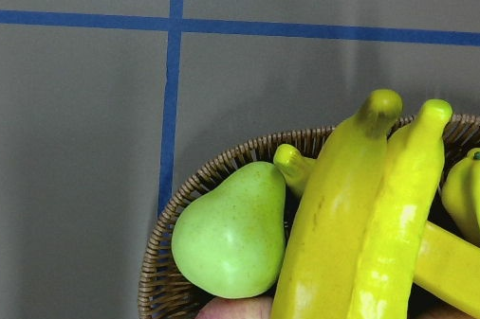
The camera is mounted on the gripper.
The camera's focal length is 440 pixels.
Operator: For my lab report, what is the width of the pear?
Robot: about 68mm
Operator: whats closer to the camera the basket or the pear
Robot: the pear
